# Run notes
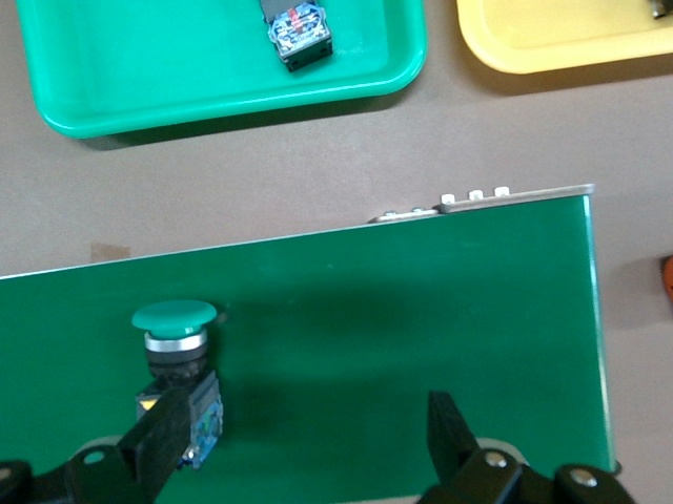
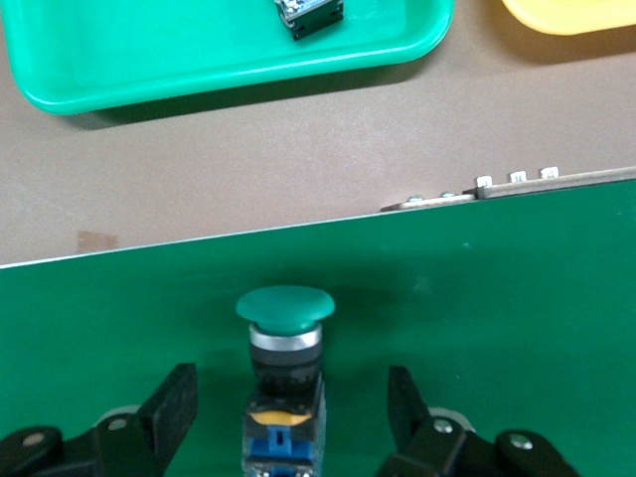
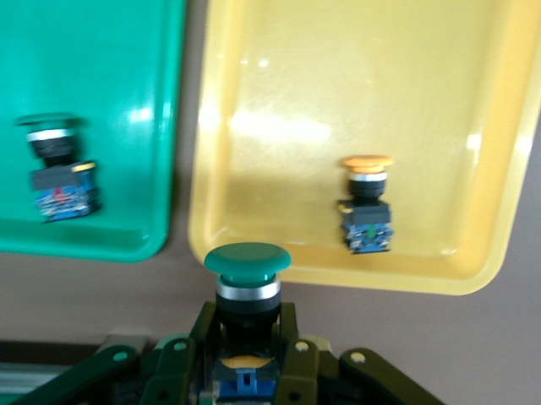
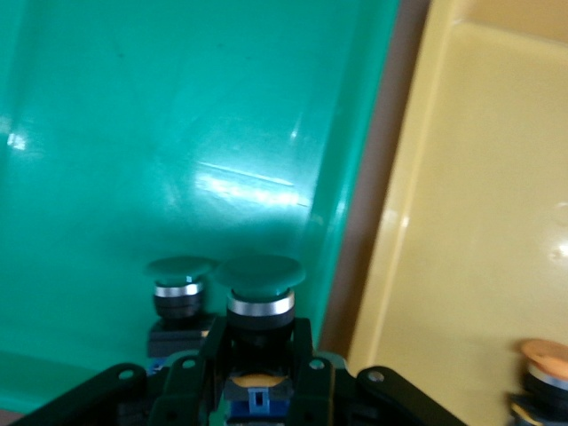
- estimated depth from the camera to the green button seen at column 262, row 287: 13.6 centimetres
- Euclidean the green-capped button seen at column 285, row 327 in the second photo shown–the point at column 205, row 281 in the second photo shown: 5.7 centimetres
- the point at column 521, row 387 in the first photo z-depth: 21.5 centimetres
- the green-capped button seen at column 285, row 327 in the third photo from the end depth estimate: 13.6 centimetres
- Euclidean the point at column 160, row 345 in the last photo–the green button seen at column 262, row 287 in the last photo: 10.0 centimetres
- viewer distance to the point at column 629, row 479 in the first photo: 28.4 centimetres
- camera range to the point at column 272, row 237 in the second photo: 17.1 centimetres
